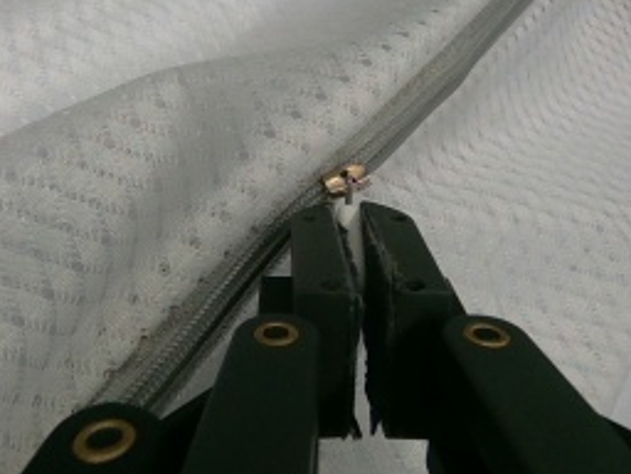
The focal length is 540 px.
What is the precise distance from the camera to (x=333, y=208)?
0.108 metres

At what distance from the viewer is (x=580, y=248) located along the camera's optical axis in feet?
0.512

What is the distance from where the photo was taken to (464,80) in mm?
169

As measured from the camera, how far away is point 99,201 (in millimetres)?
98

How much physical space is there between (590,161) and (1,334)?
6.84 inches

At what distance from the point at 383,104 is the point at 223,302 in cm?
6.4

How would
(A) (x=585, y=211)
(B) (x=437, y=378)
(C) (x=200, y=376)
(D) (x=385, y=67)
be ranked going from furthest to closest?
(A) (x=585, y=211)
(D) (x=385, y=67)
(C) (x=200, y=376)
(B) (x=437, y=378)

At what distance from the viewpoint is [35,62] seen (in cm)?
14.2

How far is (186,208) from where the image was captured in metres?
0.099

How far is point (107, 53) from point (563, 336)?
0.144m

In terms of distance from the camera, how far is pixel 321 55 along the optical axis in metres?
0.127

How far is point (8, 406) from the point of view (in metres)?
0.085

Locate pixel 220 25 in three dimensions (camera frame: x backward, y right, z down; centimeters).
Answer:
(-16.9, -3.1, -6.8)

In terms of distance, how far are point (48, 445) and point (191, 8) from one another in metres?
0.147

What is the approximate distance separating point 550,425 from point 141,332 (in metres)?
0.065

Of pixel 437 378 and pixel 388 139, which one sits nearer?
pixel 437 378

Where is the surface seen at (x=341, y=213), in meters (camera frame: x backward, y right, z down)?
(-0.108, 0.005, -0.005)

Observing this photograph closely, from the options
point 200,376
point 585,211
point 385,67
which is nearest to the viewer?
point 200,376

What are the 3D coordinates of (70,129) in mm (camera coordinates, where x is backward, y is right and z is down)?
(-104, -49, -21)

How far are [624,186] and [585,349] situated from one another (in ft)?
0.232

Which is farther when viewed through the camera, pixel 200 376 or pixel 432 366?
pixel 200 376

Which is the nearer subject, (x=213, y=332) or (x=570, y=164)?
(x=213, y=332)

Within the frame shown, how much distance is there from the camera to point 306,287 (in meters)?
0.078
